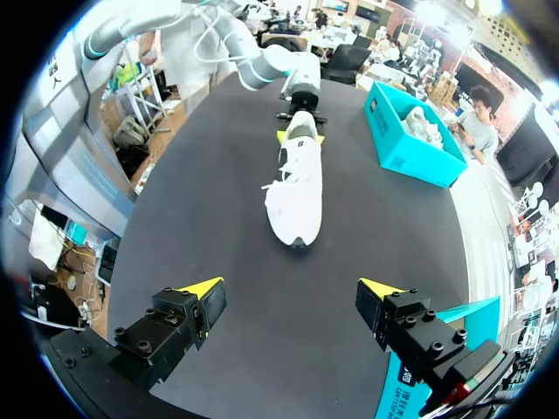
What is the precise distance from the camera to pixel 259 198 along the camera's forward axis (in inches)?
15.37

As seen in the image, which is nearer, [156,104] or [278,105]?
[278,105]

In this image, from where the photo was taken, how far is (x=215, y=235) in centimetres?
34.3

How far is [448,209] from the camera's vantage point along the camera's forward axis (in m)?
0.449

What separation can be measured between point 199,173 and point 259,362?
43.5 cm

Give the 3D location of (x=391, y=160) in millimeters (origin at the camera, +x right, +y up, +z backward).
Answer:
(280, 153, -445)

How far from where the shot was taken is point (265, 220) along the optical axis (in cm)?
37.0

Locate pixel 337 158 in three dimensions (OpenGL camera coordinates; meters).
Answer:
(0.124, 0.153, -0.472)

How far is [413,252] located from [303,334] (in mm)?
315

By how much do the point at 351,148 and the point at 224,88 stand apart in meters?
0.588

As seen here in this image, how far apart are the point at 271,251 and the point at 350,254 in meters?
0.160

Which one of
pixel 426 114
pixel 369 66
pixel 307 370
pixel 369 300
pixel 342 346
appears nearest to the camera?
pixel 369 300

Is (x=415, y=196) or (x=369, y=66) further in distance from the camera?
(x=369, y=66)

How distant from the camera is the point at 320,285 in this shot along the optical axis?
32.2cm

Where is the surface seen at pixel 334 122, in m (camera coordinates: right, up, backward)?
(0.141, 0.308, -0.549)

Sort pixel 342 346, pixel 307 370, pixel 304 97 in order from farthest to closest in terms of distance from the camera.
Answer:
1. pixel 304 97
2. pixel 342 346
3. pixel 307 370

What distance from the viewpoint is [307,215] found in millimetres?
312

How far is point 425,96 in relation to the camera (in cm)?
274.7

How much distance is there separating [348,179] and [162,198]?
18.32 inches

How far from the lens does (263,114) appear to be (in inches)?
20.88

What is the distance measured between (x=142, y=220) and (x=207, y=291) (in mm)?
396

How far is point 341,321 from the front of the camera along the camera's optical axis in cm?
29.3

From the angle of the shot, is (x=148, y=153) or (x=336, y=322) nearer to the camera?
(x=336, y=322)
